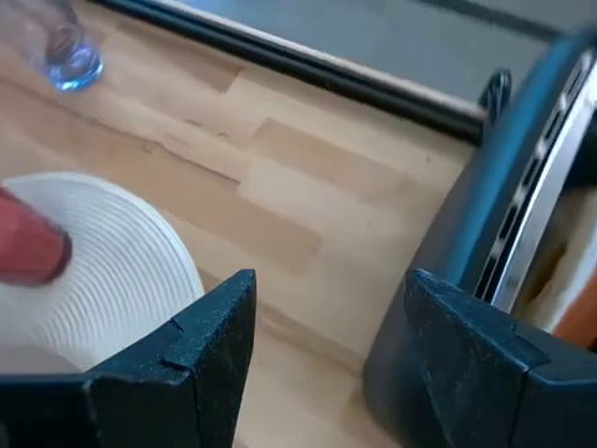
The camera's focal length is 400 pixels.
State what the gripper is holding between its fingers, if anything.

Nothing

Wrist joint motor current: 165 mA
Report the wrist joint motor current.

The wrist joint motor current is 165 mA.

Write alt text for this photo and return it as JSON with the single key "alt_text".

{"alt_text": "View from above a wooden surface, with a red object on a round white ridged item at left, a clear glass-like object at top left, a dark rounded container at right, and black gripper fingers along the bottom."}

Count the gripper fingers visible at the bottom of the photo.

Two

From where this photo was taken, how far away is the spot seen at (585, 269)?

15.1 centimeters

